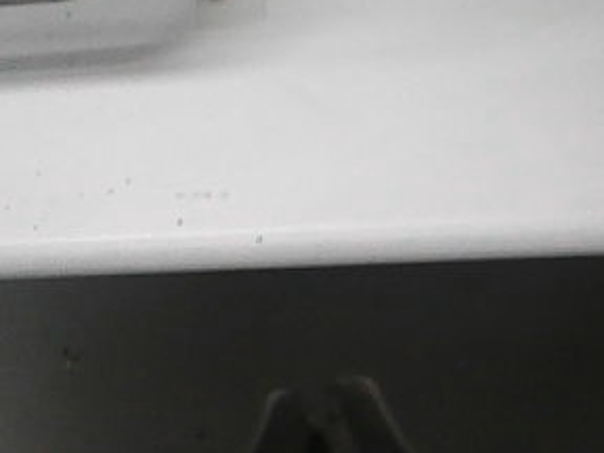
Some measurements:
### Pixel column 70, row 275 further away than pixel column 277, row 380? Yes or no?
no

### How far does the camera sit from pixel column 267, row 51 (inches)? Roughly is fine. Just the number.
16

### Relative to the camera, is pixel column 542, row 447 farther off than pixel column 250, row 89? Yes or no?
yes

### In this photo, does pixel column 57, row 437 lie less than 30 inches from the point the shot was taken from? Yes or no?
no

